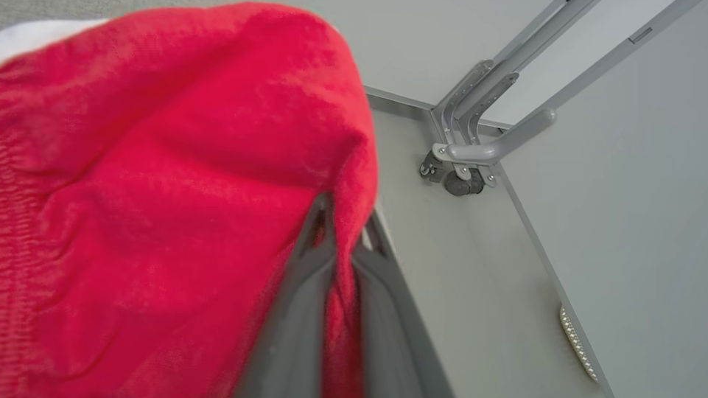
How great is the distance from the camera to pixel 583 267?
645 millimetres

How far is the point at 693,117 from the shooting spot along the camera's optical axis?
0.528m

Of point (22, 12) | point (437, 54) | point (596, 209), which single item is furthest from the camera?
point (437, 54)

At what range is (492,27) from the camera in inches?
27.14

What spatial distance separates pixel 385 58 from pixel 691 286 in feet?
2.002

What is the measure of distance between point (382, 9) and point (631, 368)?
0.693m

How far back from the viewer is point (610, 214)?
0.619 m

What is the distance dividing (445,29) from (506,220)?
0.436 metres

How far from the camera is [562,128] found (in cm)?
70.7

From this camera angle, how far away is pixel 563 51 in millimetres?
747

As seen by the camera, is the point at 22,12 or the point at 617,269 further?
the point at 617,269

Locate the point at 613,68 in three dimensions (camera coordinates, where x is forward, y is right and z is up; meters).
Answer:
(0.639, 0.468, 0.236)

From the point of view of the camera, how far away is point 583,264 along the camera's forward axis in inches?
25.42

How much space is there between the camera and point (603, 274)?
61.7cm

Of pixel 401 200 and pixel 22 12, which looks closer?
pixel 22 12

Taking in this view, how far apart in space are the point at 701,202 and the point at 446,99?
481 mm

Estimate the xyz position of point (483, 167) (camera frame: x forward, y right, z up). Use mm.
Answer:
(815, 290, 72)
